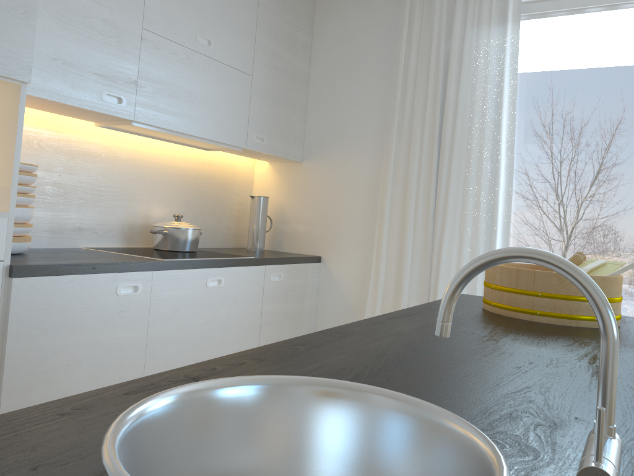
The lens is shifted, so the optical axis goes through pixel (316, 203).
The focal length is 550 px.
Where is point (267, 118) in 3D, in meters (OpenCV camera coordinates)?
(-0.30, -0.50, 3.27)

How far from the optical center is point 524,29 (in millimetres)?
3048

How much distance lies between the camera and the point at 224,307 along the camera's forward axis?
8.90 ft

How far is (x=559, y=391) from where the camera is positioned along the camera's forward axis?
81cm

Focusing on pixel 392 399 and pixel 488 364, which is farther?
pixel 488 364

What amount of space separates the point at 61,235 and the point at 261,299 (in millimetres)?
1052

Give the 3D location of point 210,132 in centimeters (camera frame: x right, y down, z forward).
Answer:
(-55, -37, 285)

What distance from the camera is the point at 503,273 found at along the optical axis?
155 centimetres

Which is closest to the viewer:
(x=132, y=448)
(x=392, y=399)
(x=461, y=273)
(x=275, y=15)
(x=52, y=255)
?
(x=461, y=273)

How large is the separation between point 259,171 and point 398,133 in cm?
107

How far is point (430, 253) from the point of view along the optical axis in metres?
3.05

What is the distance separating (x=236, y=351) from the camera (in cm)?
281

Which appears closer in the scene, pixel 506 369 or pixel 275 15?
pixel 506 369

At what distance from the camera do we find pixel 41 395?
1.90 m

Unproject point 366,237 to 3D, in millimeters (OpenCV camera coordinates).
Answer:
(301, 206, 3353)

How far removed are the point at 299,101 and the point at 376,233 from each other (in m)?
1.01

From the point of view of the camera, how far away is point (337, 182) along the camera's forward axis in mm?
3483

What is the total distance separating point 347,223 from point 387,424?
272cm

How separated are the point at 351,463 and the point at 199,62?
2.37 metres

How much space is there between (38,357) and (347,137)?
7.13 ft

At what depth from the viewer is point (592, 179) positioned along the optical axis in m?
2.83

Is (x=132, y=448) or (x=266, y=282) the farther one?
(x=266, y=282)

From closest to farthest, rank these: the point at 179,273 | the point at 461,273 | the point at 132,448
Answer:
the point at 461,273, the point at 132,448, the point at 179,273
